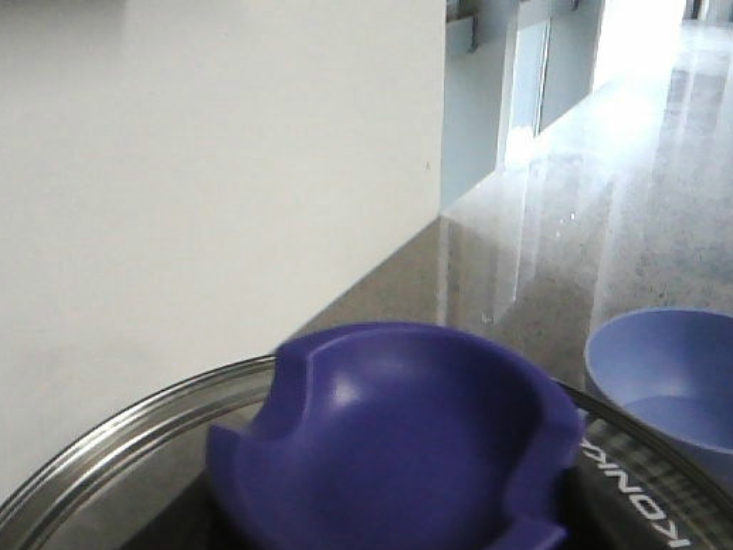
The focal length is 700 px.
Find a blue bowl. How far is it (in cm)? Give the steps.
Position in the image: (396, 467)
Edges: (212, 429), (555, 487)
Apparent span = sqrt((555 - 212)^2 + (487 - 429)^2) = 348 px
Physical span: about 5.5 cm
Depth = focal length * physical span / apparent span = 700 * 5.5 / 348 = 11.1 cm
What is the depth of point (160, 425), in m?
0.184
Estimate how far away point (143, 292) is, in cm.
40.8
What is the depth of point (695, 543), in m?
0.148
